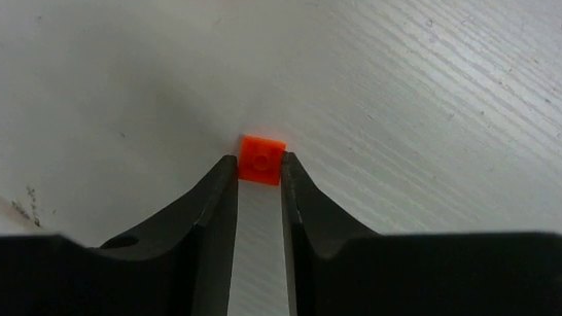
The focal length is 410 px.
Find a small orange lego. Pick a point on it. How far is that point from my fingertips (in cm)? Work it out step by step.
Where the fingertips would meet: at (259, 162), depth ≈ 14.9 cm
Small orange lego: at (258, 164), depth ≈ 14.9 cm
Forward = object depth - fingertip depth = 14.9 - 14.9 = 0.0 cm
Right of the fingertips ≈ 0.0 cm
Down from the fingertips ≈ 0.1 cm
Straight-line distance = √(forward² + right² + down²) = √(0.0² + 0.0² + 0.1²) = 0.1 cm
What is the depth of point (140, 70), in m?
0.153
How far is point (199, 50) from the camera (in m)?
0.150
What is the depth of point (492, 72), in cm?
14.4
